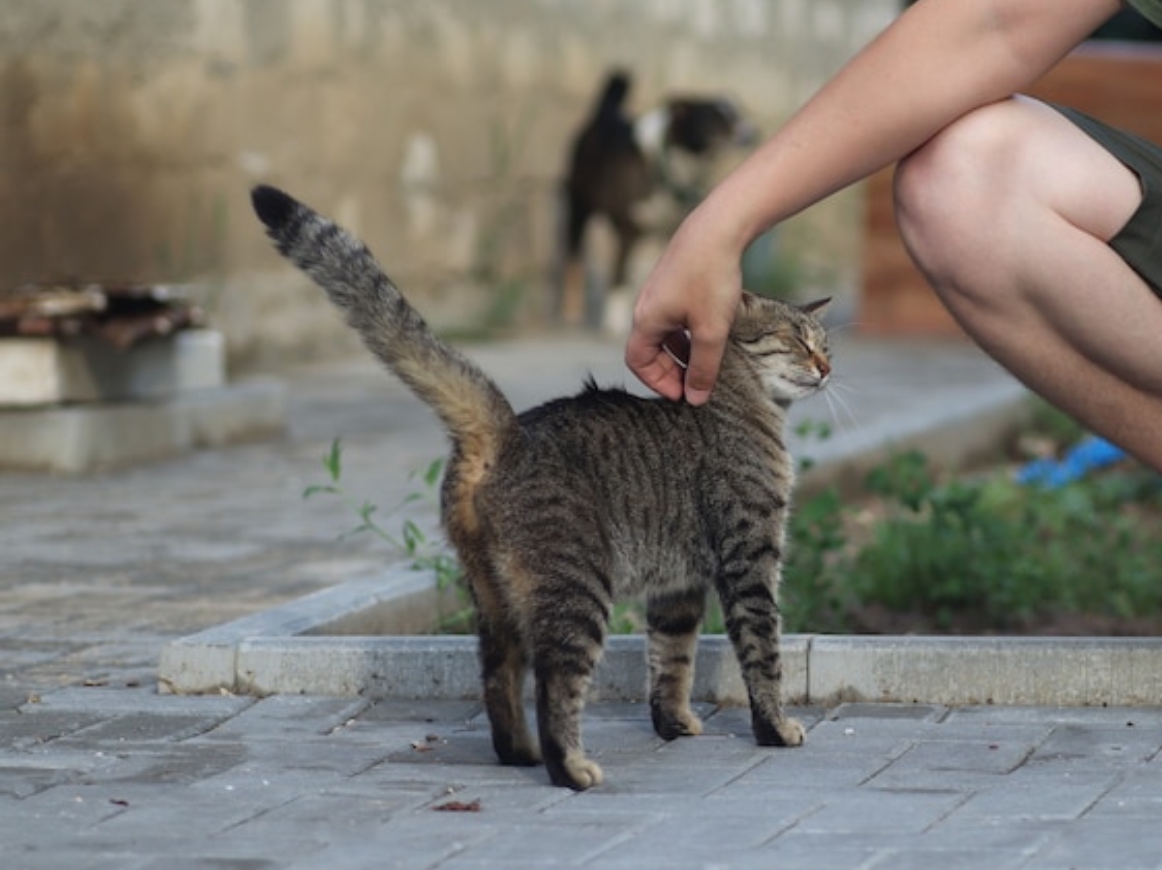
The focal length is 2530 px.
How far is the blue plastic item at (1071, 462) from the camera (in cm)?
826.6
